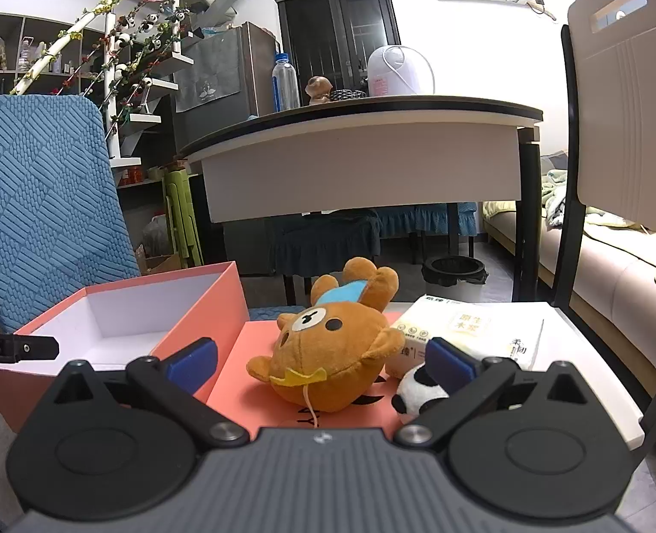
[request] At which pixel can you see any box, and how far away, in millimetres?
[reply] (200, 305), 319 millimetres
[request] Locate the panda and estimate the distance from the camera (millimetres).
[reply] (419, 395), 204 millimetres
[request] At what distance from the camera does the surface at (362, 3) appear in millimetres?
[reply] 1887 millimetres.
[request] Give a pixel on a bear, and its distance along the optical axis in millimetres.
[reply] (329, 356), 233 millimetres
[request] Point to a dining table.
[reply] (371, 159)
